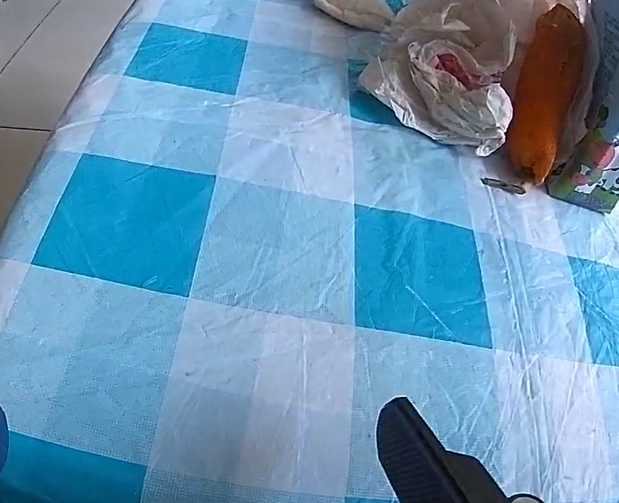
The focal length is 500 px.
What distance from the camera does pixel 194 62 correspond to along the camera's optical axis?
236mm

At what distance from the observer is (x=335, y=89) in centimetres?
24.6

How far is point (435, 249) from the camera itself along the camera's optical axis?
19.5cm

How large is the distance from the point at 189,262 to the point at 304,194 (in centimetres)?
5.6

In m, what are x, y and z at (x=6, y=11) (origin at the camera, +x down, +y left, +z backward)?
(-0.631, 0.728, -0.991)

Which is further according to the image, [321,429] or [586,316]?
[586,316]

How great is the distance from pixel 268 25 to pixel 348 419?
22.6 cm

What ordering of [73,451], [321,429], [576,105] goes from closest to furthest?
[73,451]
[321,429]
[576,105]

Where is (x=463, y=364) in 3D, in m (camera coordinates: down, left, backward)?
(0.038, -0.055, -0.166)

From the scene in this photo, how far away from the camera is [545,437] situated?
156mm

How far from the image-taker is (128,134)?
0.640ft

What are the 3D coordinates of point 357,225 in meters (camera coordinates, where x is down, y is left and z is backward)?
(-0.010, -0.019, -0.193)

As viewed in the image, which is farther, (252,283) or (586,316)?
(586,316)

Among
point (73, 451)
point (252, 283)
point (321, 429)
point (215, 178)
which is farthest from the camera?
point (215, 178)

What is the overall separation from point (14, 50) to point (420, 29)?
3.325 ft

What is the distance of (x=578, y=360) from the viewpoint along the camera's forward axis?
0.179m

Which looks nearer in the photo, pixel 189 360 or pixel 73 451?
pixel 73 451

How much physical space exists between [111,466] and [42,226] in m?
0.090

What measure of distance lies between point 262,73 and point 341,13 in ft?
0.293

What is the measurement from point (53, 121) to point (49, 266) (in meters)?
0.771

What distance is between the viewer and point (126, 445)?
0.405 feet

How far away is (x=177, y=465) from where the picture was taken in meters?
0.124

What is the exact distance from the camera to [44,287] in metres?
0.145
